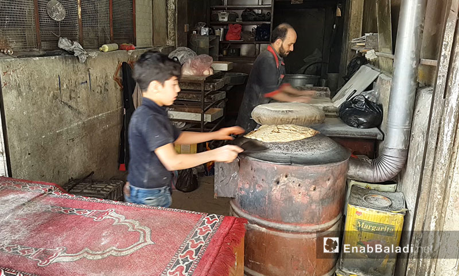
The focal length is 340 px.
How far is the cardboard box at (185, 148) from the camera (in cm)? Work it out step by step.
Endpoints: (175, 149), (197, 148)
True size ≈ 32.8 cm
Size in the image = sqrt((197 - 175)^2 + (149 - 148)^2) = 22 px
Distance = focal length * true size / size in the image = 340 * 32.8 / 22 = 506.9 cm
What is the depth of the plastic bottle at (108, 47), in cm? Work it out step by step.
Endpoints: (99, 49), (118, 46)
True size ≈ 24.9 cm
Size in the image = sqrt((118 - 99)^2 + (49 - 46)^2) = 19 px
Distance = focal length * true size / size in the image = 340 * 24.9 / 19 = 445.6 cm
